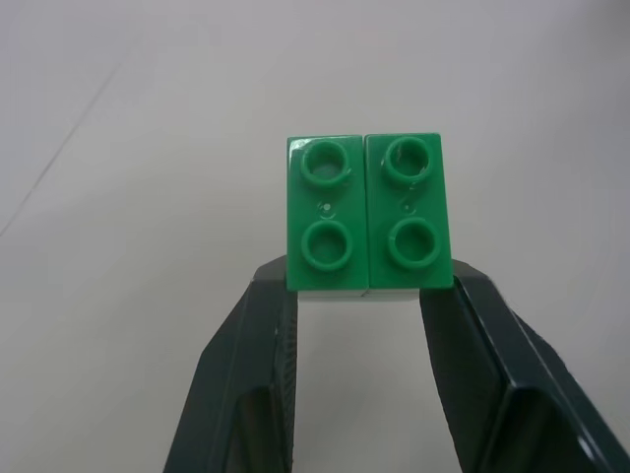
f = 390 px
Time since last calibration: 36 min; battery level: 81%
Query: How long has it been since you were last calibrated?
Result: It has been 36 minutes since my last calibration.
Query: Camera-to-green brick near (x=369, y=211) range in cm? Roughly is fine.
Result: 8
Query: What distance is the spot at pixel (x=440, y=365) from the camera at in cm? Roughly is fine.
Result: 8
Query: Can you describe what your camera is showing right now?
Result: Two green toy bricks sit side by side between the tips of my dark gripper fingers, with a plain pale surface behind them.
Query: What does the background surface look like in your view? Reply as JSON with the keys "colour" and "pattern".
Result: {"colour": "pale grey", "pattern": "plain"}
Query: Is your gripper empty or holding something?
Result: Holding something
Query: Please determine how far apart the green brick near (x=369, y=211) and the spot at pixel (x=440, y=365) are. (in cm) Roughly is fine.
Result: 4
